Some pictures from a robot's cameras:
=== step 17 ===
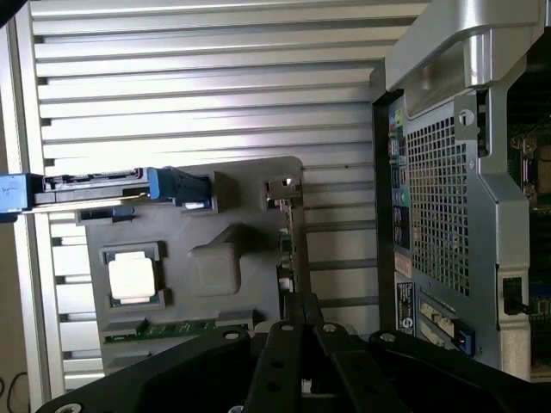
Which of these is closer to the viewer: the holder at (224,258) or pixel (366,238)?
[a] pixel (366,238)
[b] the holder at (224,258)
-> [b]
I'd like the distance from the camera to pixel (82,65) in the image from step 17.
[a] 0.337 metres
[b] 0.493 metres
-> [a]
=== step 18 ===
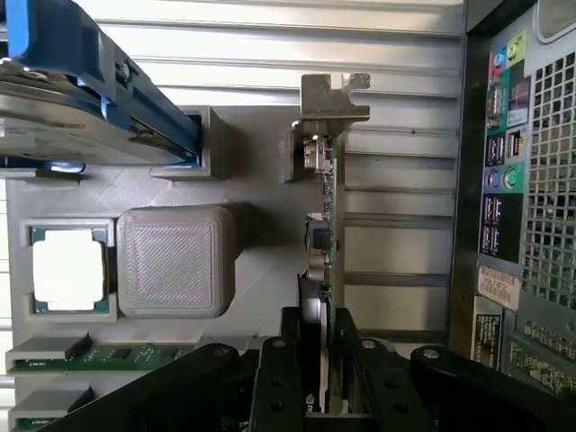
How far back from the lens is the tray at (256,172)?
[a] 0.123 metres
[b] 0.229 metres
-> [b]
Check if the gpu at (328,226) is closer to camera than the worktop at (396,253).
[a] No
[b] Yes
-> [b]
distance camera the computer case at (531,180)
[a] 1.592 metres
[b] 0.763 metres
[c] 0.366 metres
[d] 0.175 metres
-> [d]
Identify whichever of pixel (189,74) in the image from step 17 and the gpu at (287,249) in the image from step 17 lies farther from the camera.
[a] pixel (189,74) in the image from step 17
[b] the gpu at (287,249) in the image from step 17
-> [a]
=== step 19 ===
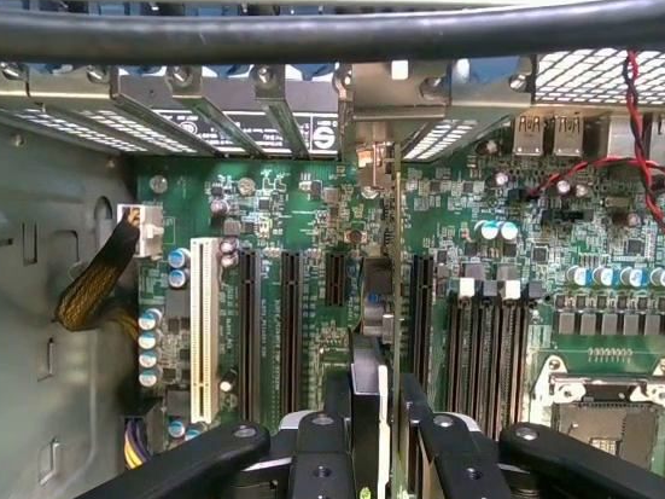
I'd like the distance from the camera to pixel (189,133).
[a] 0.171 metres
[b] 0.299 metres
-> [a]
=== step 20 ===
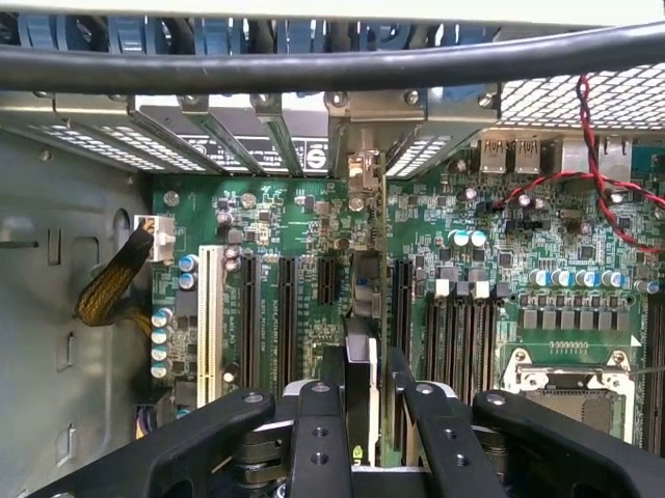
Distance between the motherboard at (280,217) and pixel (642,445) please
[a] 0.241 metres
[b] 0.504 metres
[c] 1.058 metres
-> [a]
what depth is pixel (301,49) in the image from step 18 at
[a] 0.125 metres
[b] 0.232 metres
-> [b]
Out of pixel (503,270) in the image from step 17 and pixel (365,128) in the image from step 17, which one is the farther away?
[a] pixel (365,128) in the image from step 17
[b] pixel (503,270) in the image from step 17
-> [a]
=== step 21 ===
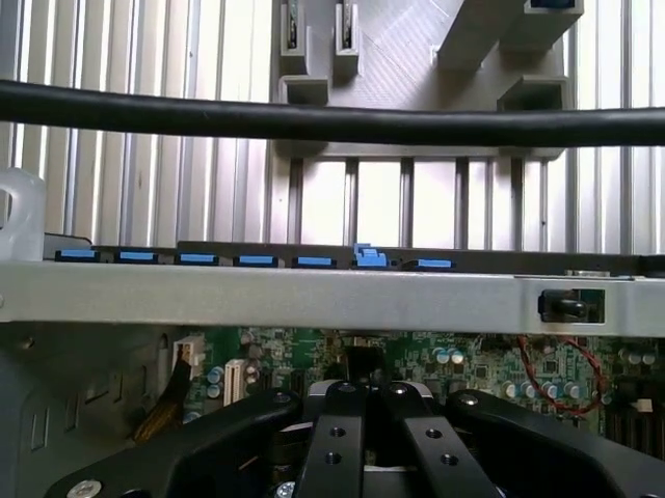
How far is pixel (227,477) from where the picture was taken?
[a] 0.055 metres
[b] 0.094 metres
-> [b]
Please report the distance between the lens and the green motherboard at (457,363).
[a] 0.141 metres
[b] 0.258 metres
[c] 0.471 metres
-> [b]
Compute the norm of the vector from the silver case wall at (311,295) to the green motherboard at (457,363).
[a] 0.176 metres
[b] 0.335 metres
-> [a]
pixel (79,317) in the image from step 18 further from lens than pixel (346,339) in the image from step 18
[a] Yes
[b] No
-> [a]
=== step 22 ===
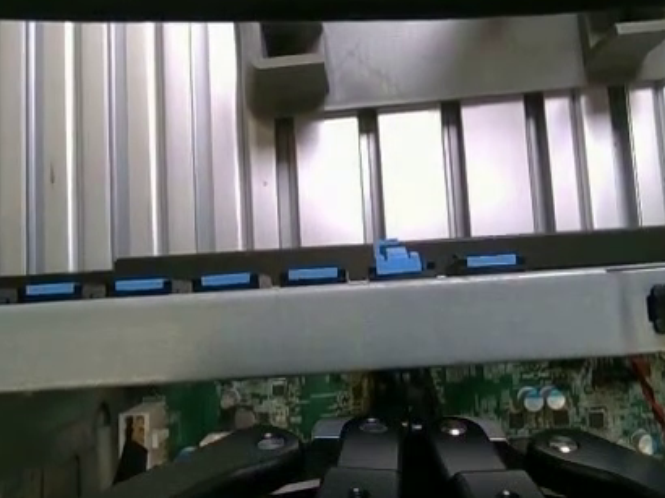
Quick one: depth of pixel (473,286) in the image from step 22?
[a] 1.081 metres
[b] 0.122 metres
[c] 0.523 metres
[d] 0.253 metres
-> [b]
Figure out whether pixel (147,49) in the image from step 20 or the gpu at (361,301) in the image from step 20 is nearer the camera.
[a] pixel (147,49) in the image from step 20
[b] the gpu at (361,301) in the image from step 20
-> [a]
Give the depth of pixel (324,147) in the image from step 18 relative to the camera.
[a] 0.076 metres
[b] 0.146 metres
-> [b]
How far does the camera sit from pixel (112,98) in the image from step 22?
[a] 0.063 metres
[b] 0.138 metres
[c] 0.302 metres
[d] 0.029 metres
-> [c]
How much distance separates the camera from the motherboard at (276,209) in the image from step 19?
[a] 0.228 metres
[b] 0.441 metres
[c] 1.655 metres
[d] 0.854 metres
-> [a]
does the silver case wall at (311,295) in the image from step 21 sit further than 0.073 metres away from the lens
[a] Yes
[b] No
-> [a]
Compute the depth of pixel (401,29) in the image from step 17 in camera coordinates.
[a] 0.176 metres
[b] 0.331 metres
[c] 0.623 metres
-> [b]
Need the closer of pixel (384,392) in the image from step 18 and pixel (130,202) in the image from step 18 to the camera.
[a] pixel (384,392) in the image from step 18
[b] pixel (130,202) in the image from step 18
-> [a]
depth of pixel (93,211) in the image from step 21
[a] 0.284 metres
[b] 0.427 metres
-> [a]
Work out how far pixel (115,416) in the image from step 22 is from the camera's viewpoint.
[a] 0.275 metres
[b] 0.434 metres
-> [a]
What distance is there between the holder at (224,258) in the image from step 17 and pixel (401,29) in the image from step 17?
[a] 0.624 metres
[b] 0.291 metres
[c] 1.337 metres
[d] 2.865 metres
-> [b]
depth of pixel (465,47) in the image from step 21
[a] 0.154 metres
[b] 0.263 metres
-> [b]
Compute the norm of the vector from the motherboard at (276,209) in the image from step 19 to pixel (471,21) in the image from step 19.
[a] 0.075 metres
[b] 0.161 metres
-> [b]
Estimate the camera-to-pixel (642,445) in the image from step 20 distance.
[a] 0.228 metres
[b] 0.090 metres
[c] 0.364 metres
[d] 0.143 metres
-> [a]
